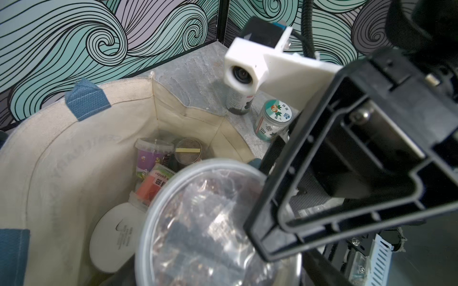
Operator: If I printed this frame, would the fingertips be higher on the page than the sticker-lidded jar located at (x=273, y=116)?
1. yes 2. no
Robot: 2. no
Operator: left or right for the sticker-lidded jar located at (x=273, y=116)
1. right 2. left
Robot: 1. right
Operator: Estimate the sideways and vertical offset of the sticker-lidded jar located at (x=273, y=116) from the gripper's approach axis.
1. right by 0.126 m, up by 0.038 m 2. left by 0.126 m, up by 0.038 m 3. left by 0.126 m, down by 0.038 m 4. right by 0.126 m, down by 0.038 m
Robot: 4. right by 0.126 m, down by 0.038 m
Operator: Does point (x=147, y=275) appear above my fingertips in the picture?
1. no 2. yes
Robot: 1. no
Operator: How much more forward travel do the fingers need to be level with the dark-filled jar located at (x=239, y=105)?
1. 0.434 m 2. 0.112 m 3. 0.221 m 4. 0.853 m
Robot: 1. 0.434 m
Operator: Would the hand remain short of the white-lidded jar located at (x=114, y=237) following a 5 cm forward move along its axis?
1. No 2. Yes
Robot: 2. Yes
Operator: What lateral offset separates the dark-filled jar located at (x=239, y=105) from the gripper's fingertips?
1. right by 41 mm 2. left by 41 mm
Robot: 1. right by 41 mm
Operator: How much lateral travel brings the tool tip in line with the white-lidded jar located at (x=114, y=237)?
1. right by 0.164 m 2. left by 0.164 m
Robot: 2. left by 0.164 m
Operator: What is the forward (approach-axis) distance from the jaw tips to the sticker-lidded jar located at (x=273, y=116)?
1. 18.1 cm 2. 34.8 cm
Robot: 2. 34.8 cm
